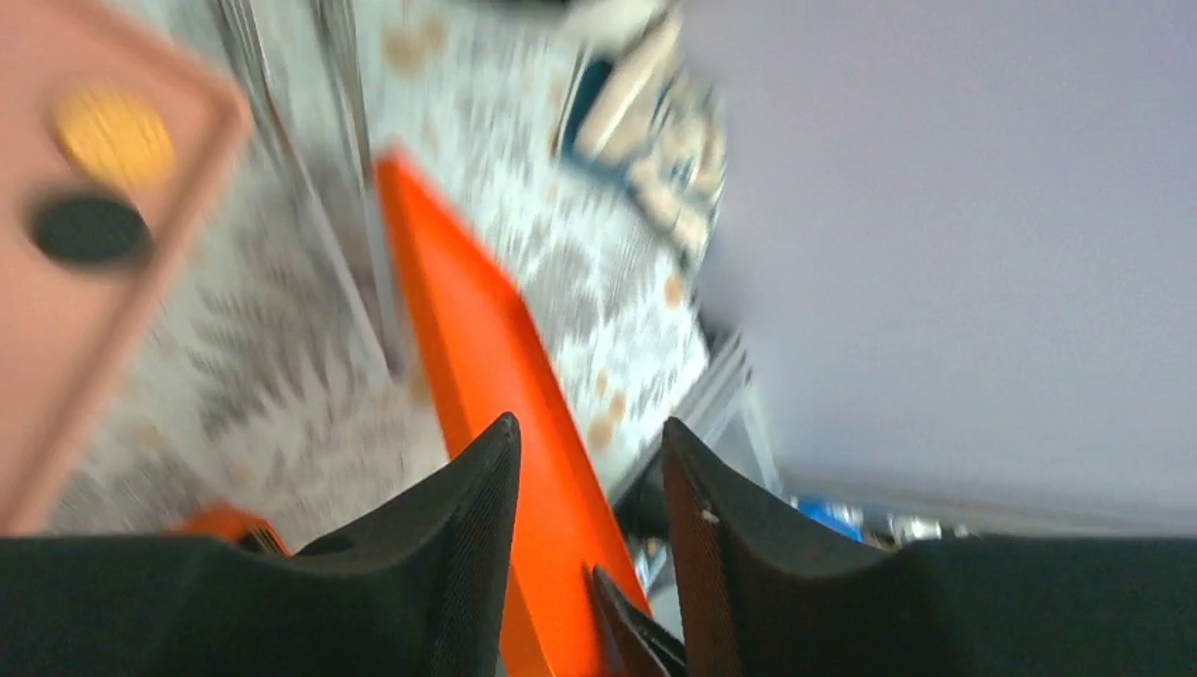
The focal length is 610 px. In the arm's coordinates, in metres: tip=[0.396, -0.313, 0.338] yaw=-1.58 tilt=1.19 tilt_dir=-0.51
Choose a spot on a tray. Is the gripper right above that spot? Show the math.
Tray: at (76, 309)
Where the gripper would land: (175, 401)
Offset right in the image: about -0.050 m
Offset up in the image: about 0.049 m
Image right, in the arm's axes = (cos(yaw), sin(yaw)) = (cos(-1.58), sin(-1.58)) = (-0.009, -1.000)
Image up, in the arm's axes = (-sin(yaw), cos(yaw)) = (1.000, -0.009)
Move = offset right * image right + offset up * image up = -0.050 * (-0.009, -1.000) + 0.049 * (1.000, -0.009) = (0.049, 0.050) m
Target = tip + move = (0.396, -0.313) + (0.049, 0.050) = (0.445, -0.263) m
Distance to move = sqrt(0.049^2 + 0.050^2) = 0.070 m
Lined up (within 0.02 m)? 0.070 >= 0.02, so no
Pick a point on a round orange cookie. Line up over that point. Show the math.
Round orange cookie: at (117, 147)
Where the gripper would land: (175, 401)
Offset right in the image: about -0.041 m
Offset up in the image: about 0.135 m
Image right, in the arm's axes = (cos(yaw), sin(yaw)) = (cos(-1.58), sin(-1.58)) = (-0.009, -1.000)
Image up, in the arm's axes = (-sin(yaw), cos(yaw)) = (1.000, -0.009)
Move = offset right * image right + offset up * image up = -0.041 * (-0.009, -1.000) + 0.135 * (1.000, -0.009) = (0.135, 0.040) m
Target = tip + move = (0.396, -0.313) + (0.135, 0.040) = (0.531, -0.273) m
Distance to move = sqrt(0.135^2 + 0.040^2) = 0.141 m
Lined up before the move (within 0.02 m)? 0.141 >= 0.02, so no
